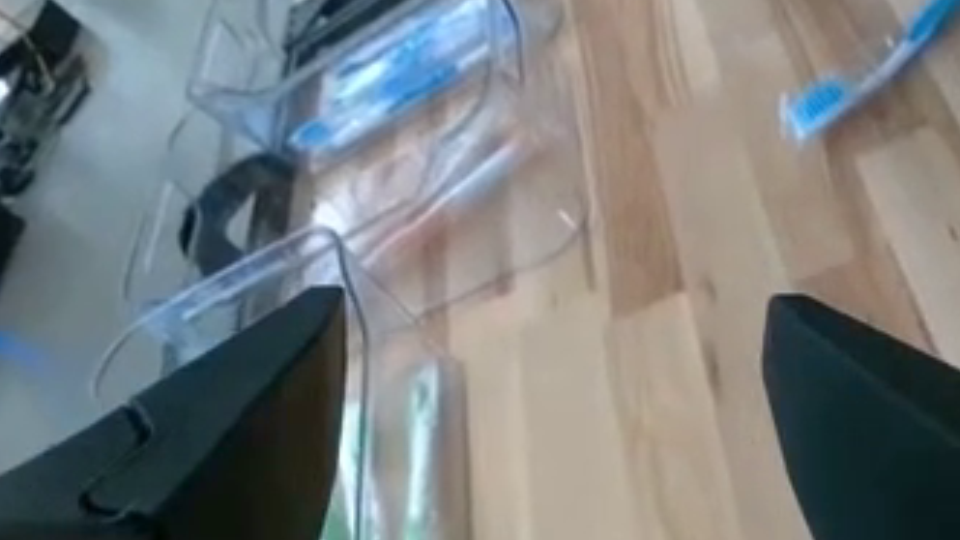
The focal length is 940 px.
Q: Give the lateral move that would center the gripper on the blue-and-white toothbrush at pixel 836,94. Roughly is fine.
A: 16 cm to the right
Q: Would the hand remain short of the blue-and-white toothbrush at pixel 836,94 following a 14 cm forward move along its axis?
A: Yes
